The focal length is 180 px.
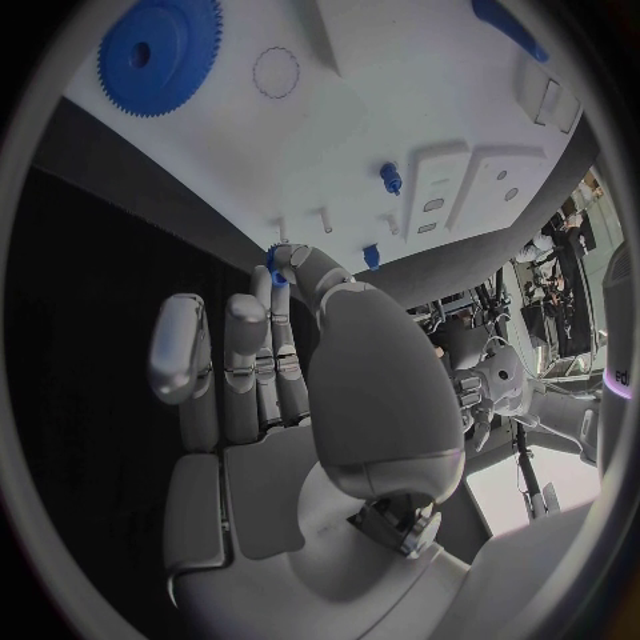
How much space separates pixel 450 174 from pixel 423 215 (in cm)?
5.1

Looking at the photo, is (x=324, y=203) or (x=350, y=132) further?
(x=324, y=203)

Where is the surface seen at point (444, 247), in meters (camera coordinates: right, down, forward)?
(0.225, -0.101, 0.255)

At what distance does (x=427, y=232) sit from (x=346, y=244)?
109 mm

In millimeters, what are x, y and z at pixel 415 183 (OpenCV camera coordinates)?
(86, -94, 124)

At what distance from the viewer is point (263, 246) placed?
0.588 ft

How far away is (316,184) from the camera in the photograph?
0.13 metres

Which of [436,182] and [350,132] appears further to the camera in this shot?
[436,182]

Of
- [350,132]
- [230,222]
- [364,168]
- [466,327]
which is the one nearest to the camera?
[350,132]

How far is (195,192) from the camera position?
10.1 cm

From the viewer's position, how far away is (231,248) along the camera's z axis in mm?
175

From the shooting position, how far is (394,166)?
0.11 meters

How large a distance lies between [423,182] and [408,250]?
12.6 cm

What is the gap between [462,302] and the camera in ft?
3.75

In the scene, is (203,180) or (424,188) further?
(424,188)

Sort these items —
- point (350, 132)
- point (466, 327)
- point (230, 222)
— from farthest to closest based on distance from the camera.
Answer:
1. point (466, 327)
2. point (230, 222)
3. point (350, 132)

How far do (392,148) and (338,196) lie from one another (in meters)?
0.06

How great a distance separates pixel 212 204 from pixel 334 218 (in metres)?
0.11

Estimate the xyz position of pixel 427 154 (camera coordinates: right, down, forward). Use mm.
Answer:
(86, -102, 99)

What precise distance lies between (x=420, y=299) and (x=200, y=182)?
2.045 ft

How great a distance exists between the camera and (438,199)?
0.14 meters

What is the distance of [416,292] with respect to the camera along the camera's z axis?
46.1 centimetres

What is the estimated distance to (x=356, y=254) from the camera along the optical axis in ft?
0.76
